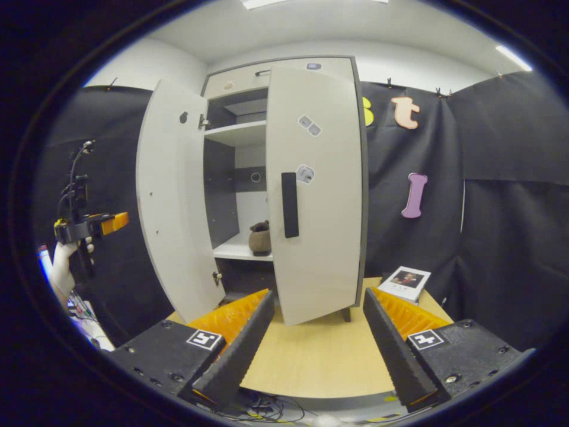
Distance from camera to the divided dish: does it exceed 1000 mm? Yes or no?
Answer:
This photo doesn't show any divided dish.
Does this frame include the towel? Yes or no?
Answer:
no
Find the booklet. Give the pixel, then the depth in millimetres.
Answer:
(405,284), 648 mm
